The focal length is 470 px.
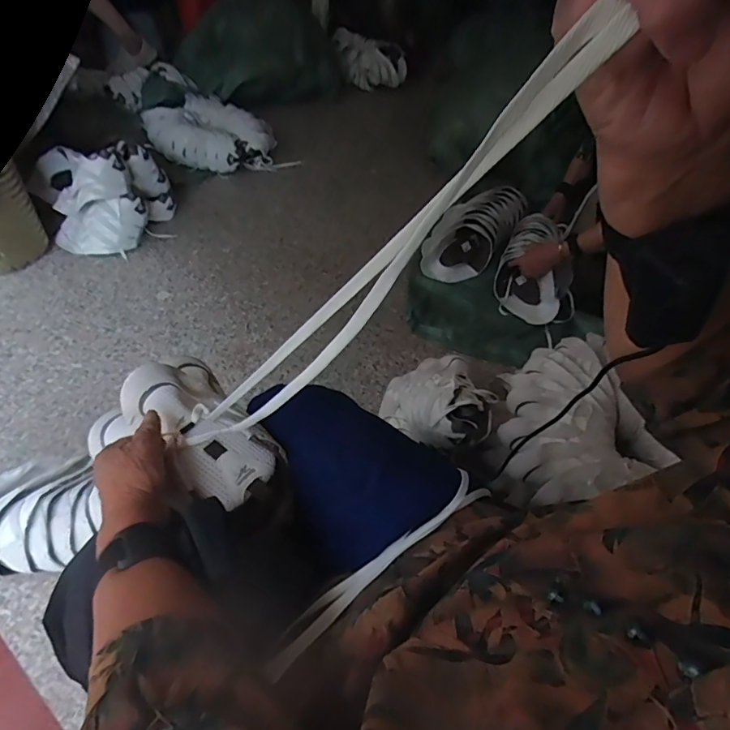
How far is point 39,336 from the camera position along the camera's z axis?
112.7cm

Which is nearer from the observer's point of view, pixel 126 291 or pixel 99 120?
pixel 126 291

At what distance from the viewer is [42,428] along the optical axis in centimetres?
97.0

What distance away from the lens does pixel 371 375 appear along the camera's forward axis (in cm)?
116.9

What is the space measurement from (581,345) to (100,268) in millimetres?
1258

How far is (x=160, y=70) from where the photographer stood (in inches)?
80.98

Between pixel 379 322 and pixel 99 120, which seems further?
pixel 99 120

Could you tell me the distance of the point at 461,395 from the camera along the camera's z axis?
85.3cm

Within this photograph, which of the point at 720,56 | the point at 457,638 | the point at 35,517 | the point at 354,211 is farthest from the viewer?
the point at 354,211

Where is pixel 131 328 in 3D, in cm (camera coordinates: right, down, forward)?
(-58.0, -9.0, 117.7)

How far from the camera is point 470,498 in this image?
1.532 ft

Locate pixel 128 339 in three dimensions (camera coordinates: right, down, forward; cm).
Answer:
(-57.5, -6.2, 114.9)

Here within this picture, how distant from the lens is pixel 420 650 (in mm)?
231

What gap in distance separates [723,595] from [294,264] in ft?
4.55

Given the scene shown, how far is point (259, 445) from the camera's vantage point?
48.1cm

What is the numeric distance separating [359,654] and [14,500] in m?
0.72

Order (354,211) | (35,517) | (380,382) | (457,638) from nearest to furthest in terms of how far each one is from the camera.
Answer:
(457,638)
(35,517)
(380,382)
(354,211)

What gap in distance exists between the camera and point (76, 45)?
2.21 metres

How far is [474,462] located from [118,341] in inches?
34.36

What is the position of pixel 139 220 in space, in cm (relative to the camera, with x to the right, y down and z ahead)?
(-64.3, -41.4, 135.1)

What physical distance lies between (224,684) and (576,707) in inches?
6.76

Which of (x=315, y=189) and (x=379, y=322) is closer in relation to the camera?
(x=379, y=322)

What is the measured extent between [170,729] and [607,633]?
0.666ft
